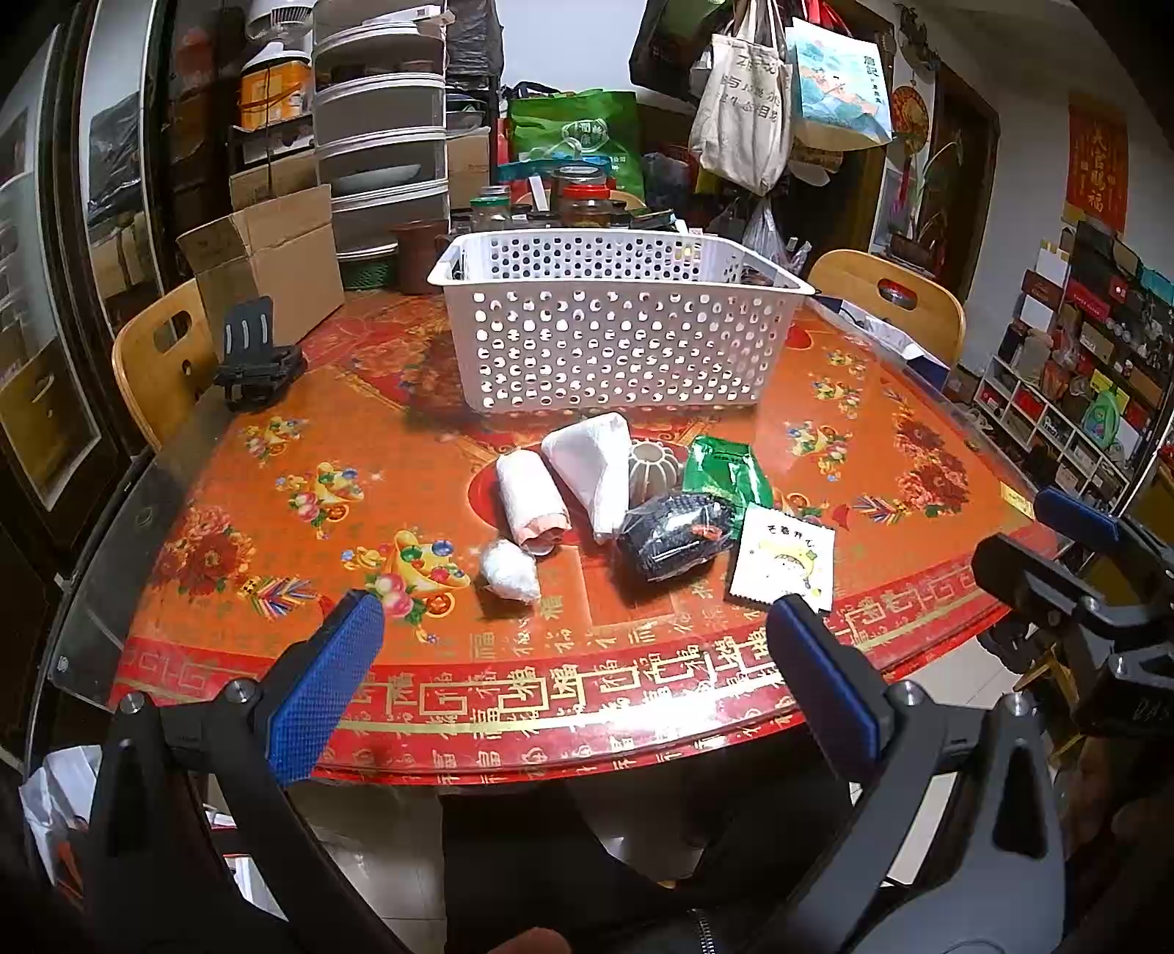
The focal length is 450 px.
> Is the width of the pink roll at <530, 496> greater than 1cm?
Yes
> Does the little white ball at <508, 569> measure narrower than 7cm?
Yes
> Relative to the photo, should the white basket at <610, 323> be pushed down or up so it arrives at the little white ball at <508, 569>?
down
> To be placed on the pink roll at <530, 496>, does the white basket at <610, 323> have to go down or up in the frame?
down
